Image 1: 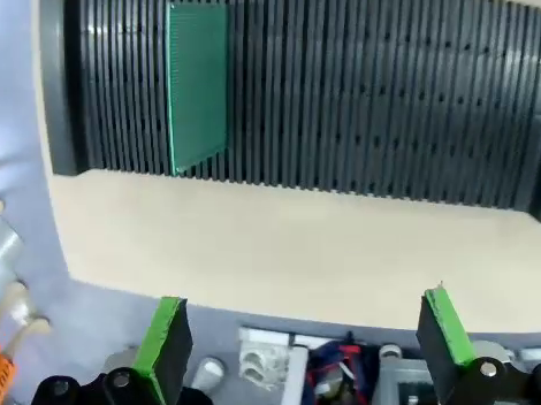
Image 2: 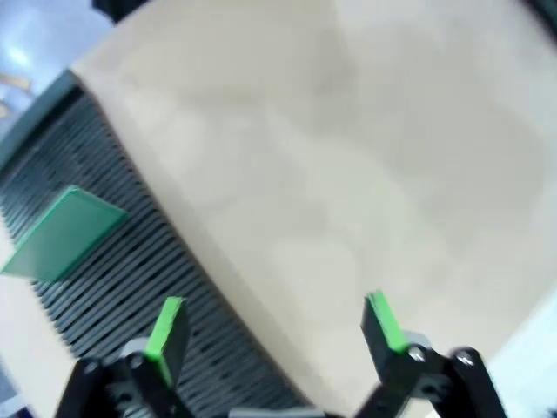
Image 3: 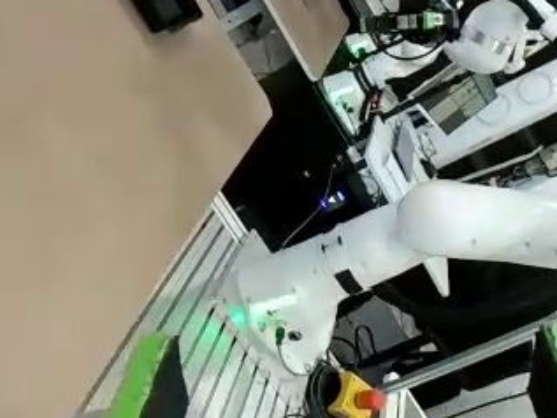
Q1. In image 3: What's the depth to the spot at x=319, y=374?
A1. 105.4 centimeters

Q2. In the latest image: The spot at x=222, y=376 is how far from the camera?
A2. 88.5 centimeters

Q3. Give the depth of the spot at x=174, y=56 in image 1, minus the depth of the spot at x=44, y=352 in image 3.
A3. -18.2 centimeters

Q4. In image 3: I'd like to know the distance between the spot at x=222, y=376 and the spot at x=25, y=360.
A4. 48.7 centimeters

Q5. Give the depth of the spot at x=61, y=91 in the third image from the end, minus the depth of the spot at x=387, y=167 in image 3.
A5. -181.4 centimeters

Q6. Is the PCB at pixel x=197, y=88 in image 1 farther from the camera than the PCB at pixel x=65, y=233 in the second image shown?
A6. Yes

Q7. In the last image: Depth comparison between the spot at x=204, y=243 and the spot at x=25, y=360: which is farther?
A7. The spot at x=204, y=243

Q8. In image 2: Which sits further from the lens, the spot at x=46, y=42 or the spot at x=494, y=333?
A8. The spot at x=46, y=42

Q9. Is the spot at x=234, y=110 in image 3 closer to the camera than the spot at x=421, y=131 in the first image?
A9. No

